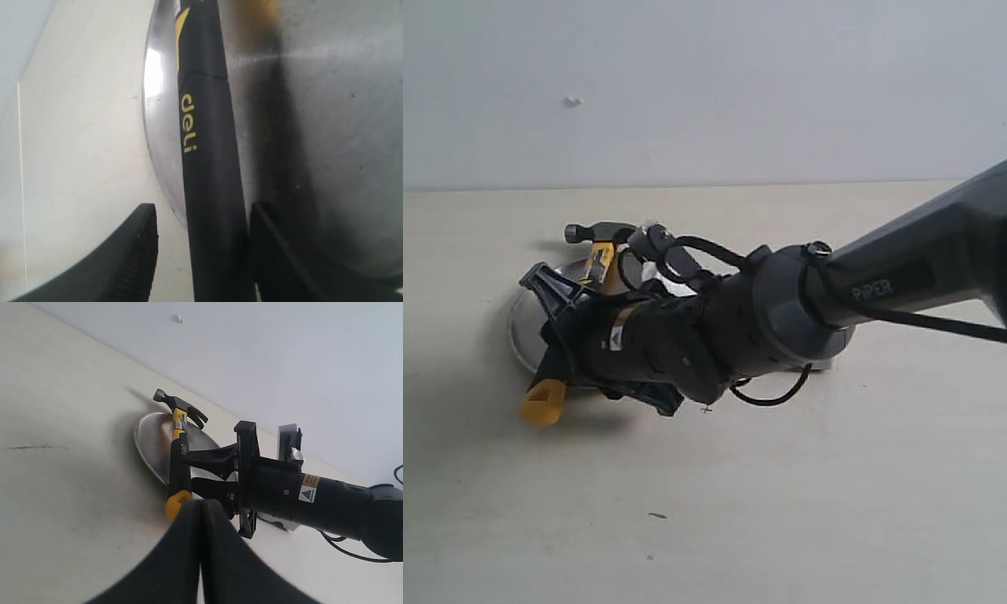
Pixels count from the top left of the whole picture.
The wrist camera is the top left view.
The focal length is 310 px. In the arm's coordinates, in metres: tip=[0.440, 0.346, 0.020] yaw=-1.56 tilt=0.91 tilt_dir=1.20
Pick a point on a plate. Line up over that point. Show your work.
Plate: pixel (314, 126)
Where the gripper would land: (204, 226)
Gap right in the picture: about 0.020 m
Gap up in the picture: about 0.040 m
Picture right, in the arm's axes = (cos(yaw), sin(yaw)) = (cos(-1.56), sin(-1.56)) = (0.011, -1.000)
Picture up, in the arm's axes = (-sin(yaw), cos(yaw)) = (1.000, 0.011)
Move = gap right * picture right + gap up * picture up = 0.020 * (0.011, -1.000) + 0.040 * (1.000, 0.011) = (0.040, -0.020) m
New position = tip + move = (0.440, 0.346) + (0.040, -0.020) = (0.480, 0.326) m
Length of the move = sqrt(0.040^2 + (-0.020)^2) = 0.045 m
Already lined up (within 0.02 m)? 0.045 >= 0.02, so no
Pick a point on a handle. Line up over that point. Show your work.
Handle: pixel (208, 157)
Where the gripper would land: (204, 226)
Gap right in the picture: about 0.001 m
Gap up in the picture: about 0.027 m
Picture right, in the arm's axes = (cos(yaw), sin(yaw)) = (cos(-1.56), sin(-1.56)) = (0.011, -1.000)
Picture up, in the arm's axes = (-sin(yaw), cos(yaw)) = (1.000, 0.011)
Move = gap right * picture right + gap up * picture up = 0.001 * (0.011, -1.000) + 0.027 * (1.000, 0.011) = (0.027, -0.001) m
New position = tip + move = (0.440, 0.346) + (0.027, -0.001) = (0.467, 0.345) m
Length of the move = sqrt(0.027^2 + (-0.001)^2) = 0.027 m
Already lined up (within 0.02 m)? 0.027 >= 0.02, so no
